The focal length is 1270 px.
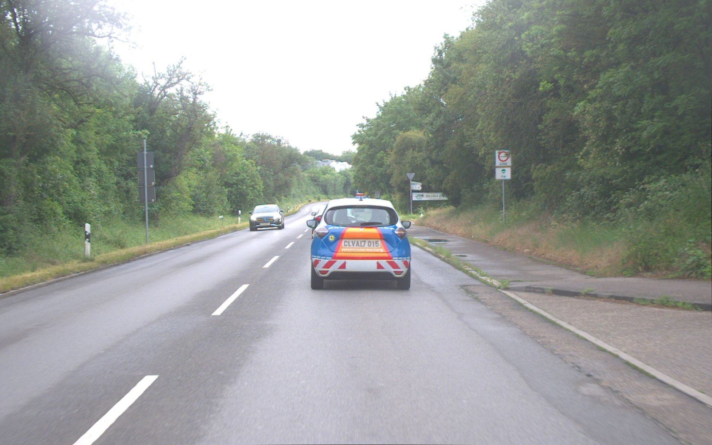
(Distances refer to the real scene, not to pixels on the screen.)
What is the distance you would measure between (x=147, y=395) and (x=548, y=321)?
7.58m

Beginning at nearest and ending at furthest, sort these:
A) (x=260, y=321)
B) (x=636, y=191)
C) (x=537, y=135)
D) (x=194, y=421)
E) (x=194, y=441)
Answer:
(x=194, y=441), (x=194, y=421), (x=260, y=321), (x=636, y=191), (x=537, y=135)

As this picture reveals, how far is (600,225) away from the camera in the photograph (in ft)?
98.2

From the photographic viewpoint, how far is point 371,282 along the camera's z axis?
20.9m

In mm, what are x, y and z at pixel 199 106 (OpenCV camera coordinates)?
(-8063, -5777, 66427)

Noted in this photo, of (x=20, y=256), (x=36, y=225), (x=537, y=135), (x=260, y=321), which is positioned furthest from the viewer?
(x=537, y=135)

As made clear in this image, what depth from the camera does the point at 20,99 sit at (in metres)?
34.3

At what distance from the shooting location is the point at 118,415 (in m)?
9.06

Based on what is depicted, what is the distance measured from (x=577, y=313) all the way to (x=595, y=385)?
261 inches

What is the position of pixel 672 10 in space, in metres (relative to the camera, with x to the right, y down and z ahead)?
(6.20, -4.01, 24.70)

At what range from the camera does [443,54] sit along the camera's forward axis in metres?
62.0

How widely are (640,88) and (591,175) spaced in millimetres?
5772

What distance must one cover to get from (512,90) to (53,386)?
93.8 feet

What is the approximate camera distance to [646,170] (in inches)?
1069

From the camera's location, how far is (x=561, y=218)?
3751 cm

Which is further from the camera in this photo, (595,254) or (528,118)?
(528,118)

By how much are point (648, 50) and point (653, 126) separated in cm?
189

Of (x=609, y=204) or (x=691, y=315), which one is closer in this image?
(x=691, y=315)

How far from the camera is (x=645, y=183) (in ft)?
93.5

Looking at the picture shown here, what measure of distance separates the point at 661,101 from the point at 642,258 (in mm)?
4081

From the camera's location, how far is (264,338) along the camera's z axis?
14128 millimetres

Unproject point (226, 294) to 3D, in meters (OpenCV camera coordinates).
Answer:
(-2.05, 1.23, 20.53)

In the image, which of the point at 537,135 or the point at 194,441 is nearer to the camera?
the point at 194,441
